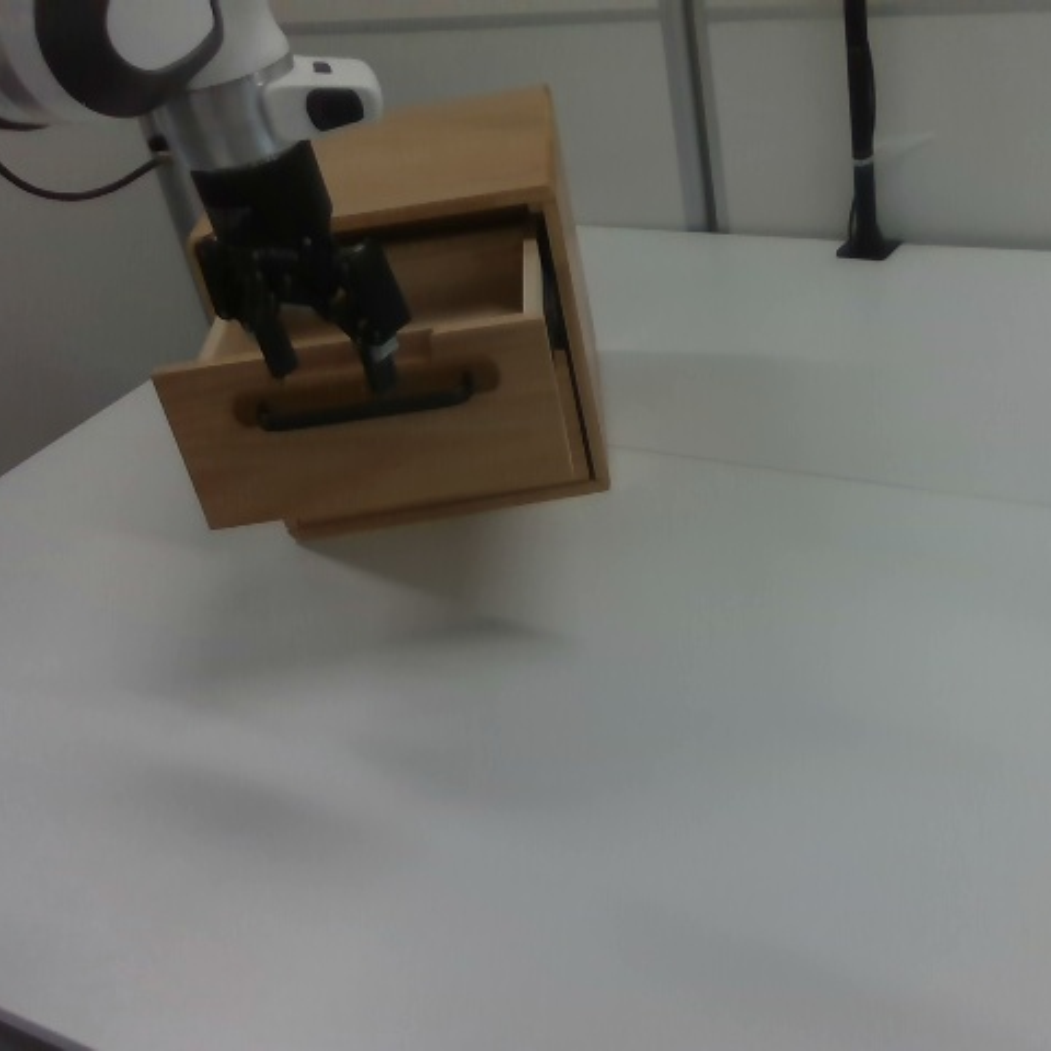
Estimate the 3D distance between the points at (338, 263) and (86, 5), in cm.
22.1
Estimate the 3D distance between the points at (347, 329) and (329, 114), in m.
0.136
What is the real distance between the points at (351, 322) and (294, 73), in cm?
15.4
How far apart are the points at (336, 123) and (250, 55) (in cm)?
6.0
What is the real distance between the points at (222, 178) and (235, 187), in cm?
1.9
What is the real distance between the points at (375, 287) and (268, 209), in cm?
7.8
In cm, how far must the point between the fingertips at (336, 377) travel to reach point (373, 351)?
6.1
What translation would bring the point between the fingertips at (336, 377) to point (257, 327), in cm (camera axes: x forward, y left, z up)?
-1.1, 5.1, 3.3
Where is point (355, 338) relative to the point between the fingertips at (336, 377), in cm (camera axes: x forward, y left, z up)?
-5.6, -2.7, 1.9
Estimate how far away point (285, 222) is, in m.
0.813
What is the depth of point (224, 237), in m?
0.822
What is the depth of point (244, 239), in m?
0.815
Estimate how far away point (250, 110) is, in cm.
76.7
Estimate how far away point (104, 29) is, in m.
0.655
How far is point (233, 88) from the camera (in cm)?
75.7
